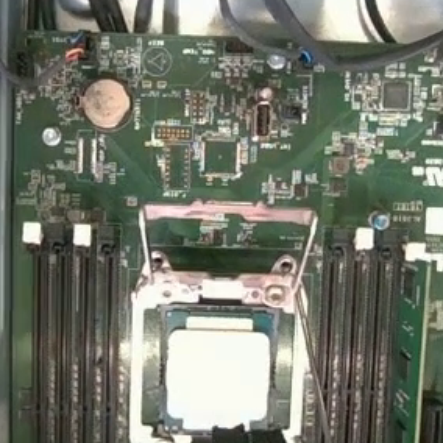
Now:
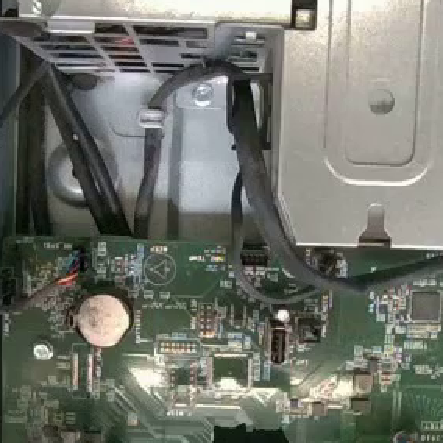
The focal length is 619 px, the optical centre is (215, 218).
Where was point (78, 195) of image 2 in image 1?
[84, 5]
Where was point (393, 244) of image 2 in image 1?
out of view
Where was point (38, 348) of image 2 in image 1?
[47, 133]
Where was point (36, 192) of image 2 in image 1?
[46, 1]
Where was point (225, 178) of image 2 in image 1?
out of view
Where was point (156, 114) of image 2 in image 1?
out of view
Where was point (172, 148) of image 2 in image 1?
out of view
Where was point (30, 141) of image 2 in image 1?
out of view
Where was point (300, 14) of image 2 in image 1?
out of view
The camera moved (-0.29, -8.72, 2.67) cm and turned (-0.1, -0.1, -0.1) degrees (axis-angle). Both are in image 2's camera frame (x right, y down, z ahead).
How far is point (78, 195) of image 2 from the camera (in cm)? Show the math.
Same point in image 1: (84, 5)
Lens distortion: small
Corrected for the turn = (84, 5) rotated by (0.1, 0.1, 0.1) degrees = (85, 4)
Shift in y = 4 - 195 = -191 px
Pixels from centre = 4 - 218 = -214 px
Depth = (focal length × move down - pixels from centre × move ahead) / shift = (619 × (-8.72) - (-214) × 2.67) / (-191) = (-5397.68 - (-571.38)) / (-191) = -4826.3 / (-191) = 25.3 cm
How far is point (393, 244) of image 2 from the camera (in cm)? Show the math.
Same point in image 1: out of view, so can't triangulate
Depth ≈ 15.4 cm
